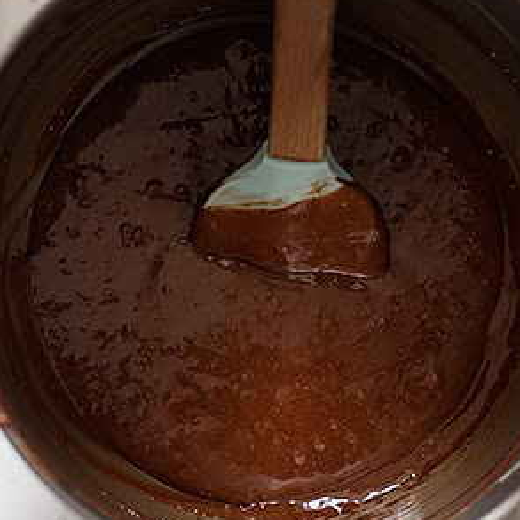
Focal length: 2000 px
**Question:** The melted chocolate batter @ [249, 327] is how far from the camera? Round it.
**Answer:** 65 cm

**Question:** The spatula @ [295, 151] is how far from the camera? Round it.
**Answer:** 63 cm

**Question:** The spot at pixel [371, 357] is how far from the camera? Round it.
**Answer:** 65 cm

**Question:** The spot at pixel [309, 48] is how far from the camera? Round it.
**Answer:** 60 cm

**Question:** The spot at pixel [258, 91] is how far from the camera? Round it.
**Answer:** 66 cm

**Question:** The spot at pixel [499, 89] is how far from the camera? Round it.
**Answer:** 64 cm

